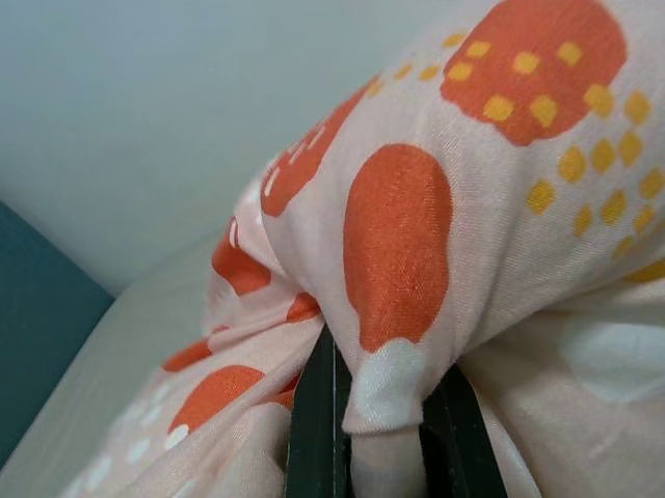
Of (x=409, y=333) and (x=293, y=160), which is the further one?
(x=293, y=160)

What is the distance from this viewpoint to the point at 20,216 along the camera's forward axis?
0.94m

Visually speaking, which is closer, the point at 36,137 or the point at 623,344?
the point at 623,344

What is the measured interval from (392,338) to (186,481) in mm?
49

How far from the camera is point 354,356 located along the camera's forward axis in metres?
0.07

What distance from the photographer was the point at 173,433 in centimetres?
10.6

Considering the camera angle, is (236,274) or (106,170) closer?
(236,274)

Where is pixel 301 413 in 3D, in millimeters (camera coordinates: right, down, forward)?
(-5, 28, 71)

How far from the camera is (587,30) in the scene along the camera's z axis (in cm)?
6.8

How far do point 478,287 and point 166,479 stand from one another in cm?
6.6

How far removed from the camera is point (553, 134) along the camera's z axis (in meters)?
0.07

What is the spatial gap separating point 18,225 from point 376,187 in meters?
1.12

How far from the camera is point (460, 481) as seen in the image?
6.2 cm

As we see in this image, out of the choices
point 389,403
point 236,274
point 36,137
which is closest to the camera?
point 389,403

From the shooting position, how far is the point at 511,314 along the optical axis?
0.07m

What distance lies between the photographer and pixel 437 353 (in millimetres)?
62

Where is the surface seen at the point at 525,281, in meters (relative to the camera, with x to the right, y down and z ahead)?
(0.030, 0.006, 0.066)

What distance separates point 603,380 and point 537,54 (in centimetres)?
7.2

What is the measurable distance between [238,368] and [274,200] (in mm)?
48

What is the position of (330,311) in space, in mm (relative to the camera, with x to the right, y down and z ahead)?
(0, 11, 73)

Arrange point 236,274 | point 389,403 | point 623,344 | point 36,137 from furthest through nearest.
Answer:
point 36,137 → point 236,274 → point 623,344 → point 389,403

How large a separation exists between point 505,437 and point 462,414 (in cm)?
1.5

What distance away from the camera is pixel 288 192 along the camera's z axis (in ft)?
0.29
